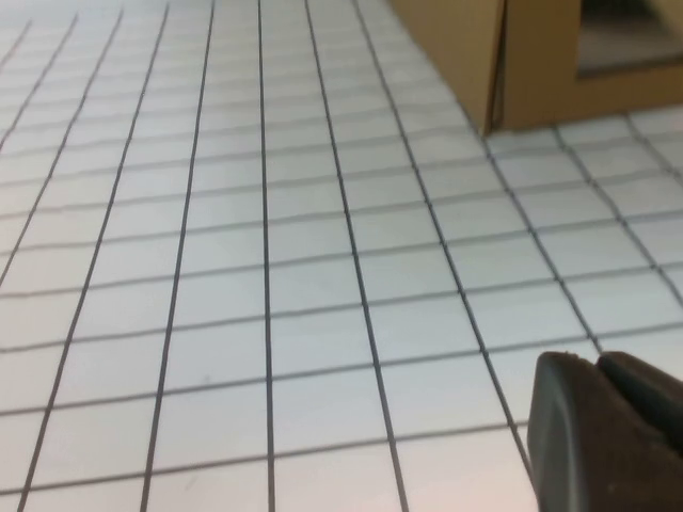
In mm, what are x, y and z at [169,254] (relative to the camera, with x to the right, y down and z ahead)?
(-92, -6, 358)

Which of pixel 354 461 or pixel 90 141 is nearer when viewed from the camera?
pixel 354 461

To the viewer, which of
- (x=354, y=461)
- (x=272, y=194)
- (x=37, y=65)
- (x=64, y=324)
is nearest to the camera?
(x=354, y=461)

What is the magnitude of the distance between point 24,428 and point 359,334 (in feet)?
0.489

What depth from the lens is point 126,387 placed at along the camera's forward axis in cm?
28.7

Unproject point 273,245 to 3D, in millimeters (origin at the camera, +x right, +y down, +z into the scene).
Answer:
(-34, -10, 356)

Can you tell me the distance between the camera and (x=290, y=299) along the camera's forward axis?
1.056 ft

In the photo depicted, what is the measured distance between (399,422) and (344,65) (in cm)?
35.4

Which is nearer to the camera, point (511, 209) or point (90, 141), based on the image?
point (511, 209)

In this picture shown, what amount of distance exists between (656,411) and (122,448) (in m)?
0.221

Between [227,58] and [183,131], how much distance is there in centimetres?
12.9

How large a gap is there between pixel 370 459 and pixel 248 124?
0.290 metres

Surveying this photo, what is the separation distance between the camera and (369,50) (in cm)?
55.1

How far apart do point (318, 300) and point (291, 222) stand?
0.069 meters

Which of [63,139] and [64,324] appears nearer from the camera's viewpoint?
[64,324]

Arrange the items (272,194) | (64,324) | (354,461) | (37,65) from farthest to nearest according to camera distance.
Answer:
(37,65) → (272,194) → (64,324) → (354,461)

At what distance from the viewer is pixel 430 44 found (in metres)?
0.509

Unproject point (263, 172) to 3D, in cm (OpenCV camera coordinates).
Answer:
(-4.6, -6.0, 41.6)

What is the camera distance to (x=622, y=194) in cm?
36.6

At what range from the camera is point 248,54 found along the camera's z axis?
0.565m

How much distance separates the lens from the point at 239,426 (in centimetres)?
26.6

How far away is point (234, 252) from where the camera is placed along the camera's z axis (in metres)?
0.355

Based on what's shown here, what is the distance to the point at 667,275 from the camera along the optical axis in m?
0.315
